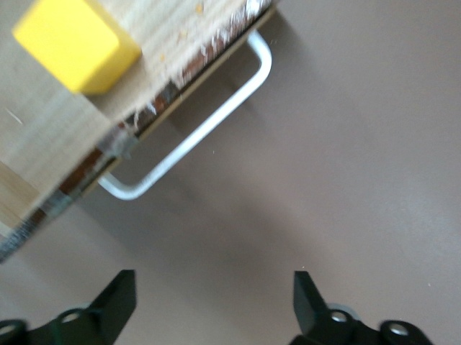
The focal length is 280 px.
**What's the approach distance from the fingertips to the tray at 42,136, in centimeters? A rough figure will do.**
9 centimeters

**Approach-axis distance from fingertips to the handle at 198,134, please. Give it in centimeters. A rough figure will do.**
8 centimeters

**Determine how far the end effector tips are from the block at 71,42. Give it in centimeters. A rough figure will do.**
17 centimeters

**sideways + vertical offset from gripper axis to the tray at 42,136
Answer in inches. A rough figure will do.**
6 inches left / 4 inches up

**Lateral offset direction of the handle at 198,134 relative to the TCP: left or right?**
left

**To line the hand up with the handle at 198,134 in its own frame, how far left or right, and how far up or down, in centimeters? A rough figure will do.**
2 centimeters left / 9 centimeters up

